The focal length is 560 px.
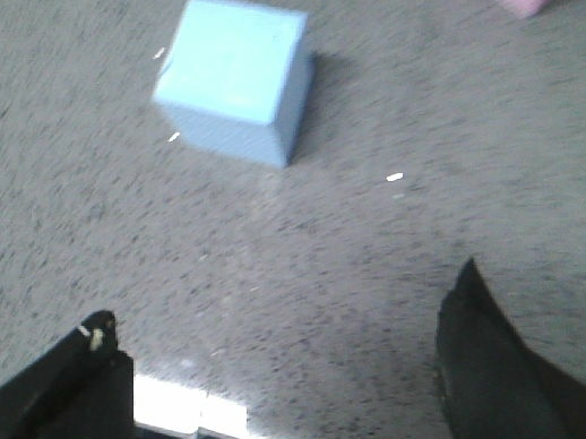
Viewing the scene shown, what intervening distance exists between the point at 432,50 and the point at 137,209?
192 millimetres

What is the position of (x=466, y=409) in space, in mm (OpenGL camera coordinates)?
(31, -33, -103)

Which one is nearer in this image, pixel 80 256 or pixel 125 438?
pixel 125 438

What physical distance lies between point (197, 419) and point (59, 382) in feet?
0.677

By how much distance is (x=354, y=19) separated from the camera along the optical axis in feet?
1.092

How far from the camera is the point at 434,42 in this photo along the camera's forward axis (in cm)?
32.4

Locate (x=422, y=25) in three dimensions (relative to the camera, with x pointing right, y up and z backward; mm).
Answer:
(76, 114, -328)

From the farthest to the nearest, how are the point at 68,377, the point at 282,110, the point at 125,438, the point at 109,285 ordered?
the point at 109,285 → the point at 282,110 → the point at 125,438 → the point at 68,377

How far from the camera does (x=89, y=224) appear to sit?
1.016 ft

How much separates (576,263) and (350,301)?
111mm

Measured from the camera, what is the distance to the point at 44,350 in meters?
0.292

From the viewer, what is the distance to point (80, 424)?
0.092 m

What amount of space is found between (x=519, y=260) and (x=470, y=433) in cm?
20.1

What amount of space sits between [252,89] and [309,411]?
15.6 cm

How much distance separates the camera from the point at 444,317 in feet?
0.366

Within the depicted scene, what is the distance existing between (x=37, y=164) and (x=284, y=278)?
161mm

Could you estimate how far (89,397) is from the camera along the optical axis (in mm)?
95

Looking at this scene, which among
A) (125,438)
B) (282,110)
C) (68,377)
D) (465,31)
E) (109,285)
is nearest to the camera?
(68,377)

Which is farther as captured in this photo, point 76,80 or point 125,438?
point 76,80

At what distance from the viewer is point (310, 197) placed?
0.304 m

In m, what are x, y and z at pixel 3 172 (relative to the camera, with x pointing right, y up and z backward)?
(-0.170, 0.028, -0.322)

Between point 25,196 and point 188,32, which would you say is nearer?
point 188,32

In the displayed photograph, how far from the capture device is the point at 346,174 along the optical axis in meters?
0.306
